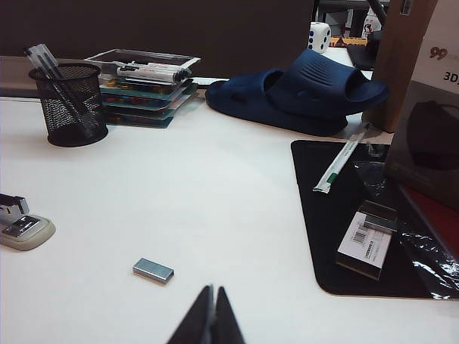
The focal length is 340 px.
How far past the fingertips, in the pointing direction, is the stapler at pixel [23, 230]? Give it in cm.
17.4

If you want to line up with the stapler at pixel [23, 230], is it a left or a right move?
left

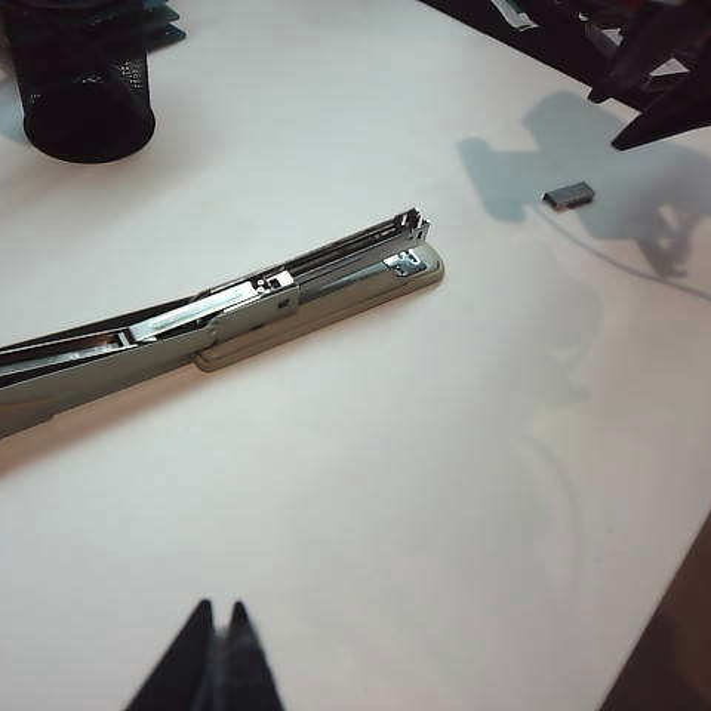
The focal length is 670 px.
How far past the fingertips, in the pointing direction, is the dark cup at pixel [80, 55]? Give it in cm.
35.4

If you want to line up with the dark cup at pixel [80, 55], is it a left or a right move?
left

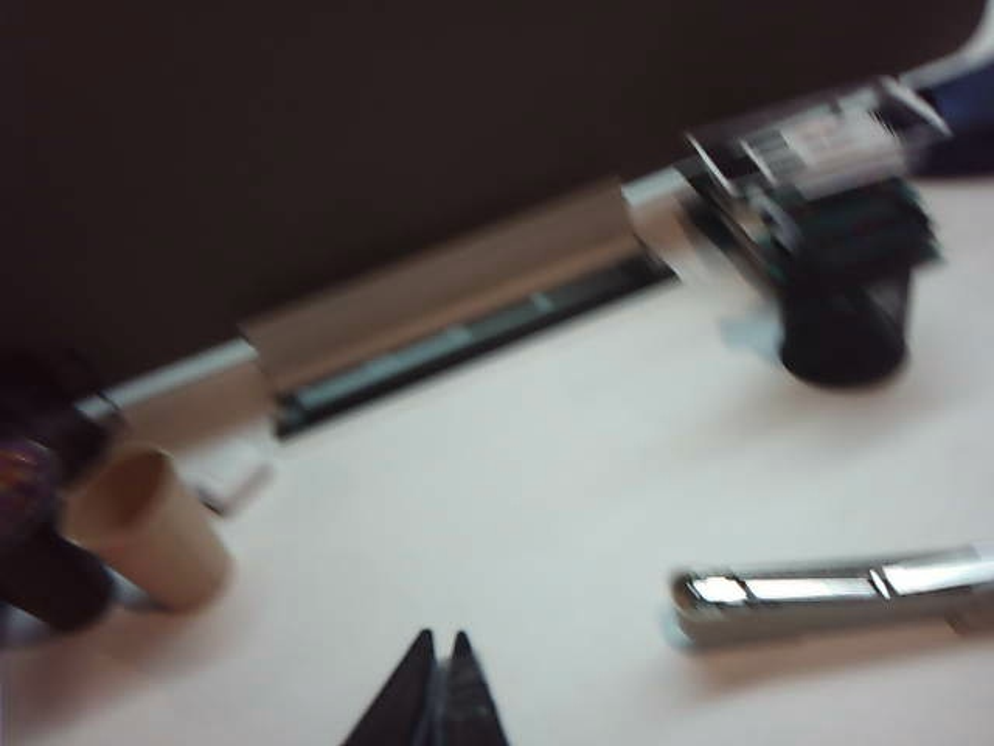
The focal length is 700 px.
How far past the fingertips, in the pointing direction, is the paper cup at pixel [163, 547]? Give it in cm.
26.0

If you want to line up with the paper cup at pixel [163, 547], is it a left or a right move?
left

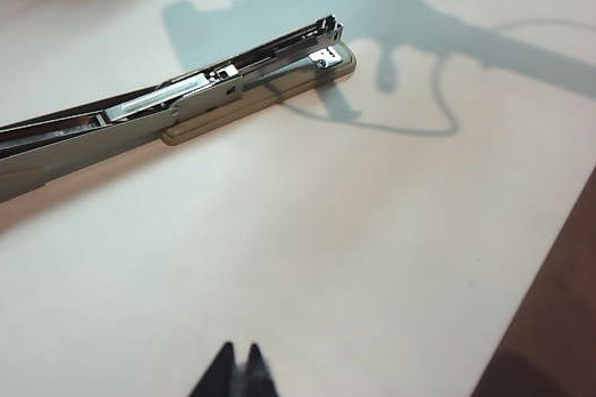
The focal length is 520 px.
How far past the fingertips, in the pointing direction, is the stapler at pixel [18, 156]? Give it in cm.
17.1

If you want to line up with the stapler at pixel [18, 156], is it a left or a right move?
left

